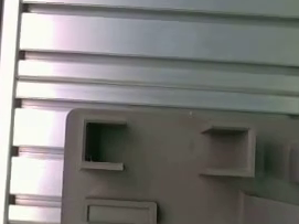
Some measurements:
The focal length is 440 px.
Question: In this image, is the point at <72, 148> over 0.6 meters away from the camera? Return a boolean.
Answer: False

